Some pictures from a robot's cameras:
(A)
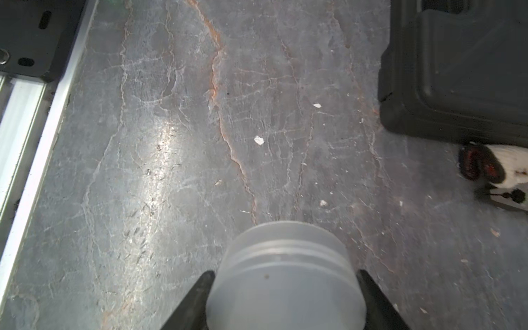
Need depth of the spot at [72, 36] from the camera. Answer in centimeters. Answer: It's about 20.8 cm away.
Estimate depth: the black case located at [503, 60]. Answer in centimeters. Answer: The camera is 14.6 cm from the black case located at [503, 60].
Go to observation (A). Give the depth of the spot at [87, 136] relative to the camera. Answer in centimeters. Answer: 19.8 cm.
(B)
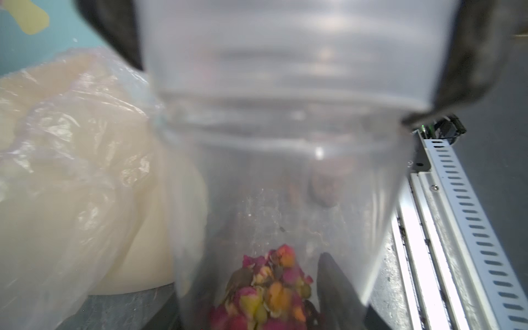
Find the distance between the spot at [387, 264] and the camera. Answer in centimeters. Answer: That's 23.2 cm.
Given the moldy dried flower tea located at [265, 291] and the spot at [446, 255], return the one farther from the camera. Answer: My answer is the spot at [446, 255].
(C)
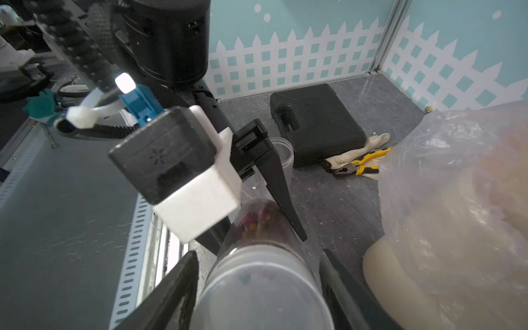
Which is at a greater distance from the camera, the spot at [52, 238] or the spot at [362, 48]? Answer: The spot at [362, 48] is more distant.
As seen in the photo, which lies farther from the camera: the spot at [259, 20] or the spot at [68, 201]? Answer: The spot at [259, 20] sits farther back.
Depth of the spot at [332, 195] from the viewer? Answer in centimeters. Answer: 42.8 cm.
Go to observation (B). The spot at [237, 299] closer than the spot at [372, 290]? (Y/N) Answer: Y.
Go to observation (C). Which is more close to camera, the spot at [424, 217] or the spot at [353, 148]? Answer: Looks like the spot at [424, 217].
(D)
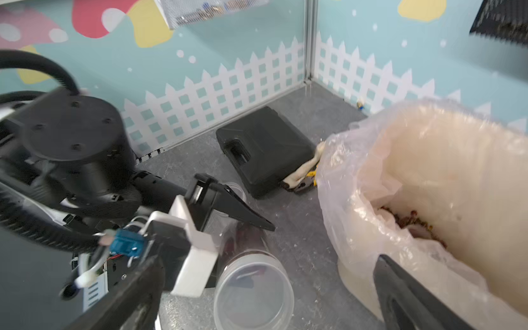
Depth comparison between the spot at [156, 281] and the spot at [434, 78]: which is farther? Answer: The spot at [434, 78] is the farther one.
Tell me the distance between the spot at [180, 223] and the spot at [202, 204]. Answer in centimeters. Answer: Roughly 5.0 cm.
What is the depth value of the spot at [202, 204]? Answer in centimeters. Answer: Around 21.4 cm.
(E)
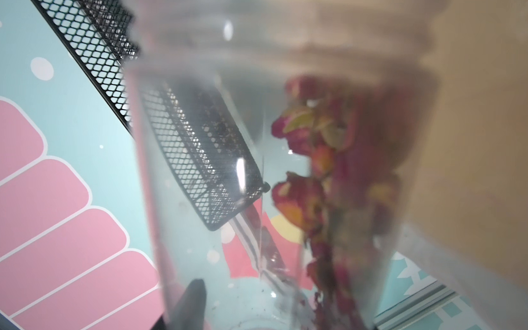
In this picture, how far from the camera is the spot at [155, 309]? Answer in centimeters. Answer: Depth: 47.5 cm.
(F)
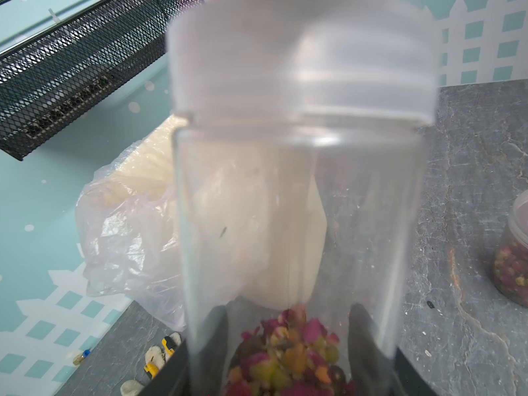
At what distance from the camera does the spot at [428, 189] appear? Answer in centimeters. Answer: 35.1 cm from the camera.
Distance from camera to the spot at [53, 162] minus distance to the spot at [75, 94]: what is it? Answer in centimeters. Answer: The spot at [53, 162] is farther by 13.5 cm.
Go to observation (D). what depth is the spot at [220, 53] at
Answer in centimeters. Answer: About 67.7 cm from the camera.
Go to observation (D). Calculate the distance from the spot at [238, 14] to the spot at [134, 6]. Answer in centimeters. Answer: About 27.7 cm, straight-line.
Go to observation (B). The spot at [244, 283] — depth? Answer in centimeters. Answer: Around 7.8 cm.
